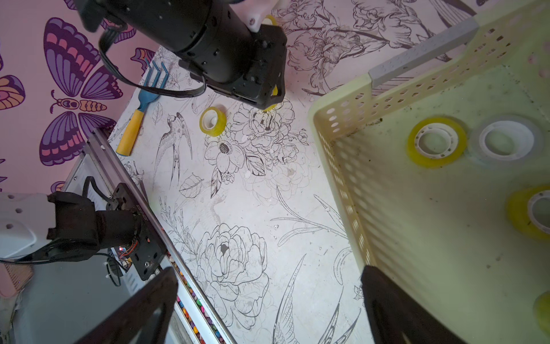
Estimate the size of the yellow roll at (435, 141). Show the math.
Actual span ~ 5.0 cm
Edges: (431, 117), (440, 166)
Apparent span = sqrt((440 - 431)**2 + (166 - 117)**2) = 50 px
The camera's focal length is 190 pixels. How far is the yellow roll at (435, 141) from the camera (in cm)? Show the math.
Distance = focal length * actual span / apparent span = 190 * 5.0 / 50 = 19.0 cm
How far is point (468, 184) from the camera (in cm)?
19.7
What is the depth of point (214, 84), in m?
0.191
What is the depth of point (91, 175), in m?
0.492
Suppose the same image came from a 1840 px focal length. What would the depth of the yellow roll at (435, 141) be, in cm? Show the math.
Distance = focal length * actual span / apparent span = 1840 * 5.0 / 50 = 184.0 cm
